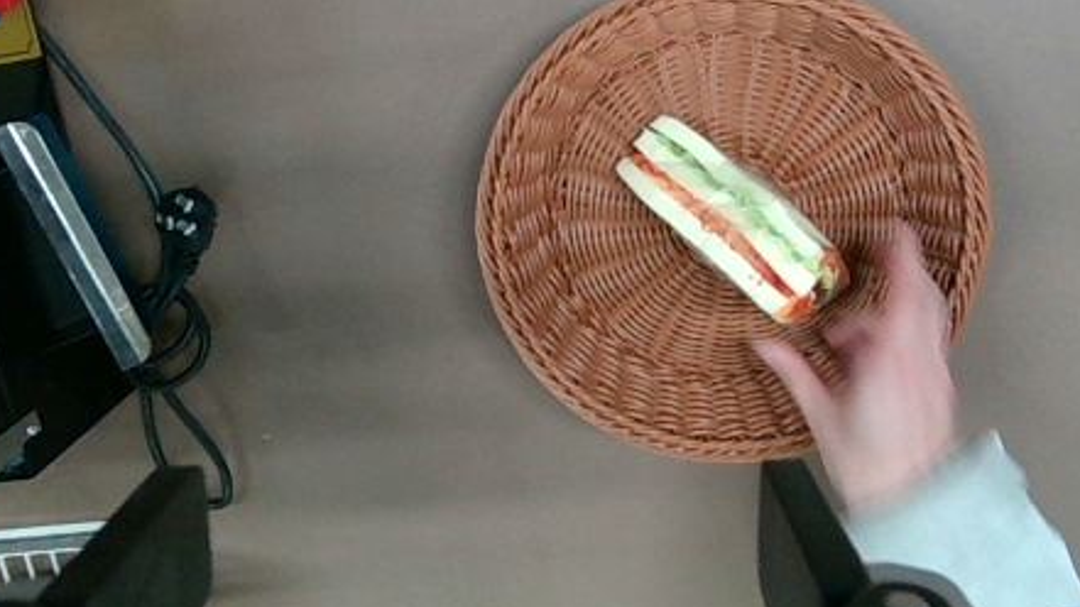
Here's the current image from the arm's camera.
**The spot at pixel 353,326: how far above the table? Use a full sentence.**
The spot at pixel 353,326 is 0.0cm above the table.

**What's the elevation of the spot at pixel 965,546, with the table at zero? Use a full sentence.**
Measured up from the table, the spot at pixel 965,546 is at 17.8cm.

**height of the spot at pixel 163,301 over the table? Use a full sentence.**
Relative to the table, the height of the spot at pixel 163,301 is 2.0cm.

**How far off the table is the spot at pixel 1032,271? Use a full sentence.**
The spot at pixel 1032,271 is 0.0cm above the table.

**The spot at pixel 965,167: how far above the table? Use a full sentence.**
Relative to the table, the height of the spot at pixel 965,167 is 5.7cm.

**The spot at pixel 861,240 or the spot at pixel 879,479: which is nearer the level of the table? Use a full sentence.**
The one that's lower is the spot at pixel 861,240.

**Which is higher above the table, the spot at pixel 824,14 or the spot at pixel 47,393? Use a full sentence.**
Of the spot at pixel 824,14 and the spot at pixel 47,393, the spot at pixel 47,393 is higher.

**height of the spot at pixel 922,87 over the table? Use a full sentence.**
The spot at pixel 922,87 is 5.5cm above the table.

